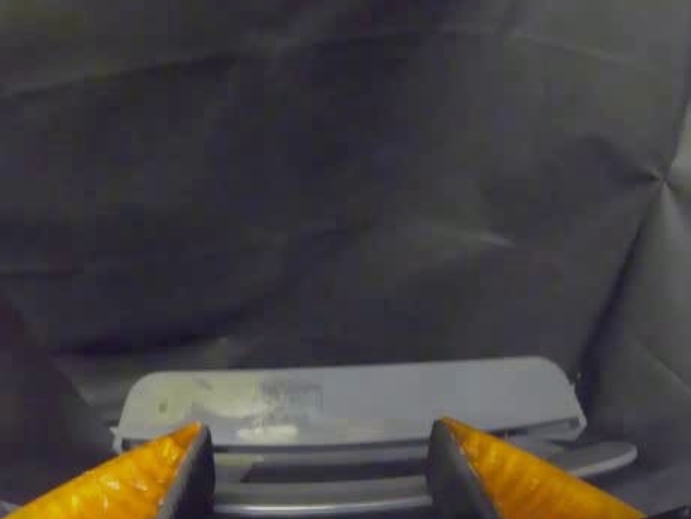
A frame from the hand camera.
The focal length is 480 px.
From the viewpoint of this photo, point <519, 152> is 0.530 meters away.
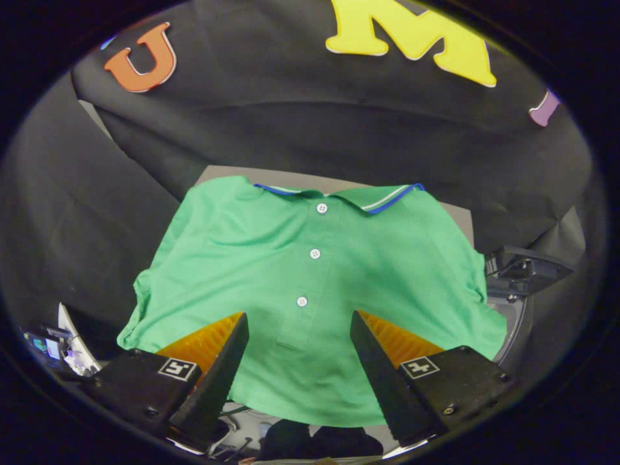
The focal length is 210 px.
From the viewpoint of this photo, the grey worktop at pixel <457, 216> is 0.221 meters away.
